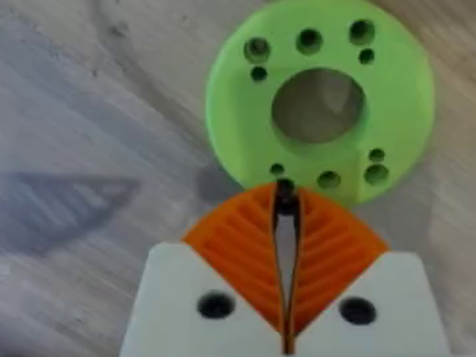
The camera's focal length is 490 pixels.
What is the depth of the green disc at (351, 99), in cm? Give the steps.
Physical size ≈ 8.9 cm
Endpoints: (210, 74), (433, 115)
Size in the image = √((433 − 210)² + (115 − 74)²) = 227 px
Distance = focal length × physical size ÷ size in the image = 490 × 8.9 ÷ 227 = 19.2 cm
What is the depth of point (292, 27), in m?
0.19
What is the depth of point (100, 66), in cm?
20.4
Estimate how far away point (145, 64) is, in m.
0.20
